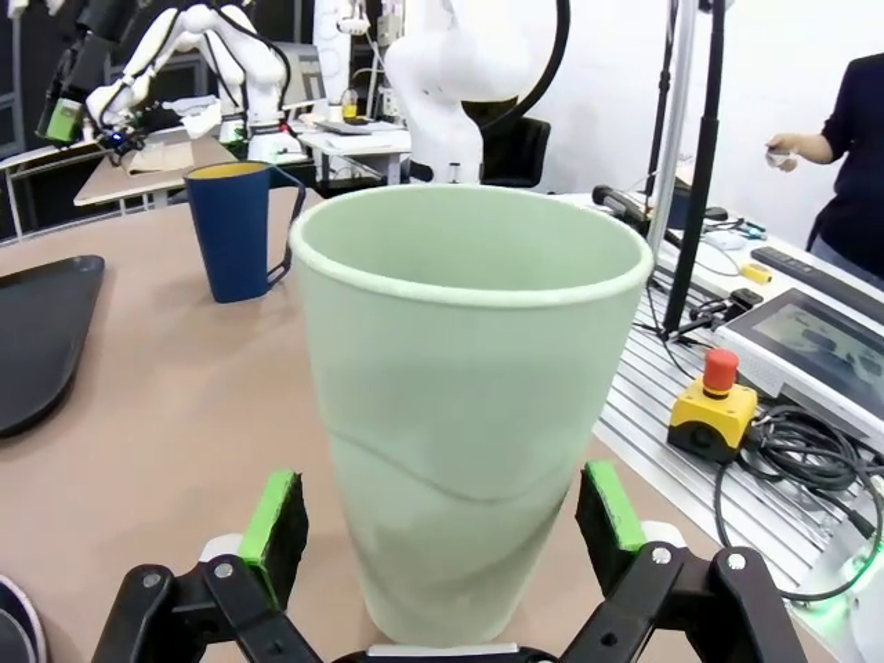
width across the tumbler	6.8 cm
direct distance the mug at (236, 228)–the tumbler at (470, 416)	36.4 cm
